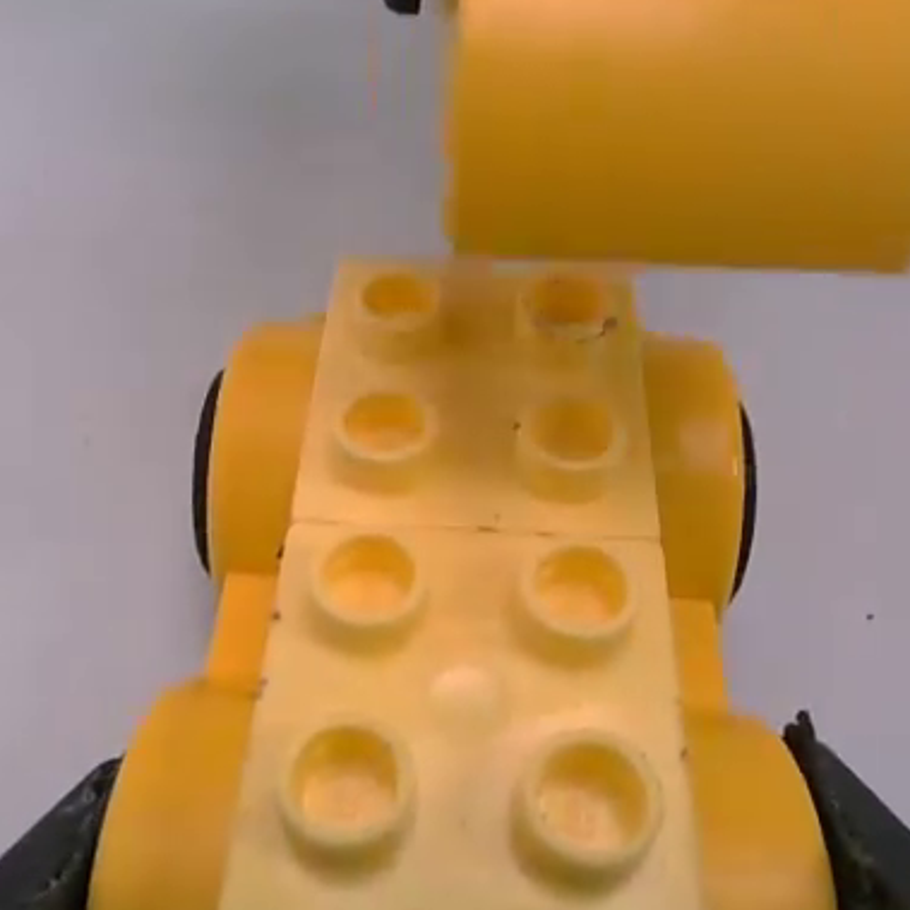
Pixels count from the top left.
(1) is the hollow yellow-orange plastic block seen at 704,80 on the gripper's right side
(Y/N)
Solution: Y
